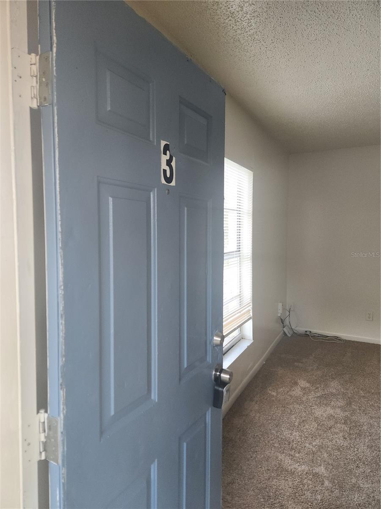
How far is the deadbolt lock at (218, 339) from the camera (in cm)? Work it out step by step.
Edge pixels: (218, 331), (218, 346)
Physical size ~ 5.7 cm
Size in the image = 346 - 331 = 15 px
Focal length ~ 340 px
Depth = focal length * physical size / size in the image = 340 * 5.7 / 15 = 129.2 cm
